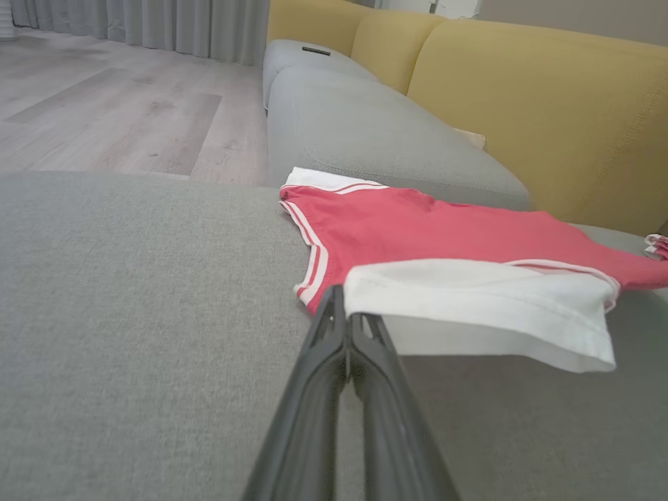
1. How much extra distance from the camera does the spot at pixel (233,76) have compared with the spot at pixel (385,121)? Answer in centimeters.
193.4
2. Camera distance of the spot at pixel (606,117)? Answer in centimeters.
66.2
3. Which is closer to where the photo was taken from, the spot at pixel (141,306) or the spot at pixel (194,442)?
spot at pixel (194,442)
4. Need depth of the spot at pixel (526,445) from the camera. Answer in centimeters.
19.1
5. i need the depth for the spot at pixel (85,320)
Answer in centimeters.
20.7
6. how far is it the spot at pixel (194,442) to the spot at pixel (85,320)
Answer in centimeters.
10.8
